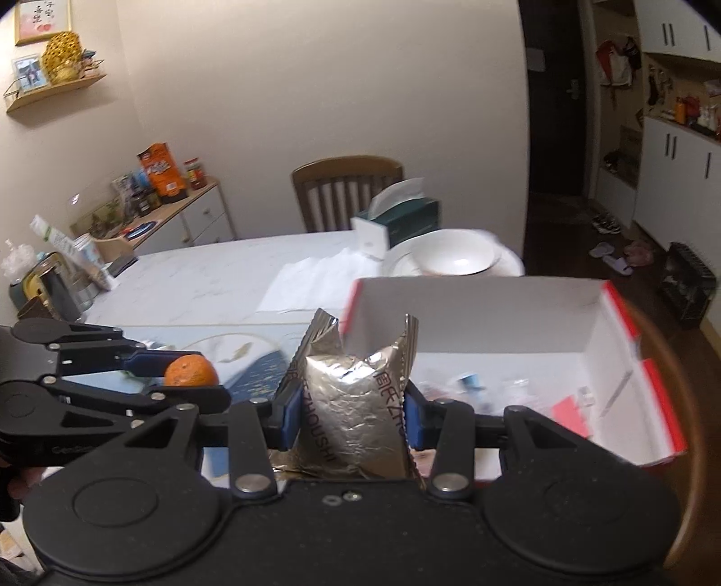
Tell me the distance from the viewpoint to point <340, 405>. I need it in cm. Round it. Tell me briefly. Close to 12 centimetres.
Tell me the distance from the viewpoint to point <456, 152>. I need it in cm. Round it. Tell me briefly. Close to 114 centimetres.
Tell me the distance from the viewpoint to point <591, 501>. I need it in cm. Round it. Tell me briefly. Close to 4 centimetres.
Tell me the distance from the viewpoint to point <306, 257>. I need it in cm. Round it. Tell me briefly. Close to 65 centimetres.
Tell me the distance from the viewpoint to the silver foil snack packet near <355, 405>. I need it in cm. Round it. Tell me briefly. Close to 12 centimetres.
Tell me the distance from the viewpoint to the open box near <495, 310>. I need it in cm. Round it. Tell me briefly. Close to 34 centimetres.
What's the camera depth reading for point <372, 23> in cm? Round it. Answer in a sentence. The camera is 87 centimetres from point <372, 23>.
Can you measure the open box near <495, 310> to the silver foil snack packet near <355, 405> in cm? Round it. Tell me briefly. Around 28 centimetres.
